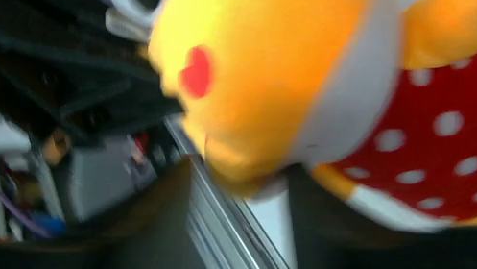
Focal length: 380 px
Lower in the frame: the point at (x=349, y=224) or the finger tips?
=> The point at (x=349, y=224).
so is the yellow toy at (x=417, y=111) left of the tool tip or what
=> No.
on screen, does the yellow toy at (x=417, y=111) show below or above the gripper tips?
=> Above.
